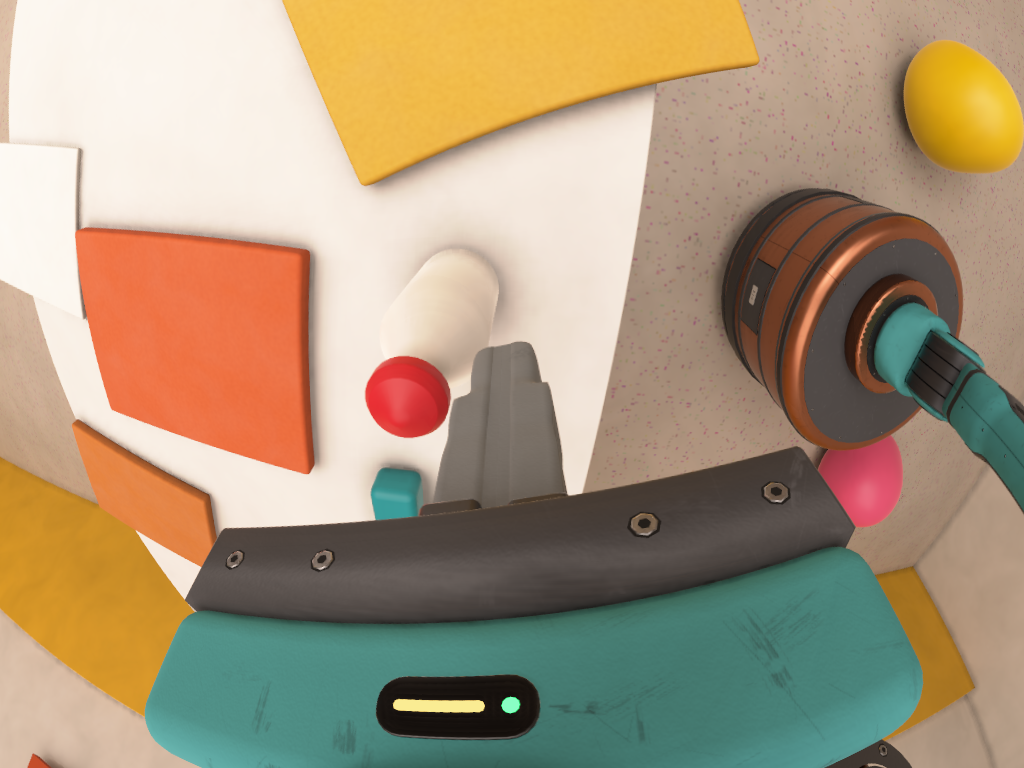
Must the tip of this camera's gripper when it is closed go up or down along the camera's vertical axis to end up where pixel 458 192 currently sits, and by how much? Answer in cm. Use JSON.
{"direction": "up", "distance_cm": 14.2}

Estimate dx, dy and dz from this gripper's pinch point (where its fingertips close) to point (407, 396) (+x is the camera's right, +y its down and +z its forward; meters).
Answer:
(-0.046, 0.011, 0.040)

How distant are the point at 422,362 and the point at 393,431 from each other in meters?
0.036

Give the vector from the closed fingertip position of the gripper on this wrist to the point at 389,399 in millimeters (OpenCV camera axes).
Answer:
(-54, 12, 40)

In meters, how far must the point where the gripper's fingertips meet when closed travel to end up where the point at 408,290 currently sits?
0.131

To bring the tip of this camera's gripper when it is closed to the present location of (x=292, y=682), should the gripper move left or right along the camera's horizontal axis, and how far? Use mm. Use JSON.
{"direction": "left", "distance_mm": 28}

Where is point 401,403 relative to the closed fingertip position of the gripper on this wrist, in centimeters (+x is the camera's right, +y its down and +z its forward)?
(-4.8, 1.4, 3.9)

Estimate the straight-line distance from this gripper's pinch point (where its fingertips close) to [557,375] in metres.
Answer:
0.244

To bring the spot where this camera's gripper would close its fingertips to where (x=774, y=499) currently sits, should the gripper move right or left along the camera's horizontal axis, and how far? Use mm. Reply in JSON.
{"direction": "right", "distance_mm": 39}

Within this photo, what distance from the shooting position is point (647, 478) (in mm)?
1486

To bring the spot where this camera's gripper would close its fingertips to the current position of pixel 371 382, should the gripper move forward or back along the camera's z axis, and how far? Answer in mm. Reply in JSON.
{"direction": "forward", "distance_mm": 45}

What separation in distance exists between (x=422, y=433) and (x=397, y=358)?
3.8cm

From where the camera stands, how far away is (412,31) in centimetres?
23.0

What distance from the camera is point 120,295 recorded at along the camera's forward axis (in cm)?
33.4

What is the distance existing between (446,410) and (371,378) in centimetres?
3.9

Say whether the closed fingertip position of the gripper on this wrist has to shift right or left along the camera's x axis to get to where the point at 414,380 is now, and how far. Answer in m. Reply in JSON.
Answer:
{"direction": "left", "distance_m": 0.043}

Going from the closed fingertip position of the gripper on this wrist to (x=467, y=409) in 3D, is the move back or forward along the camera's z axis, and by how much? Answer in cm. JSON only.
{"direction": "back", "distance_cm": 3.7}

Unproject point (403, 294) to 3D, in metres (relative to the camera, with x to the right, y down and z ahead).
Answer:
(-0.065, -0.054, 0.253)

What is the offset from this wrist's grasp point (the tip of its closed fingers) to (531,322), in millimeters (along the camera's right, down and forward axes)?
(18, -47, 215)

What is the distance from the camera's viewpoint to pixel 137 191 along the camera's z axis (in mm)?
299
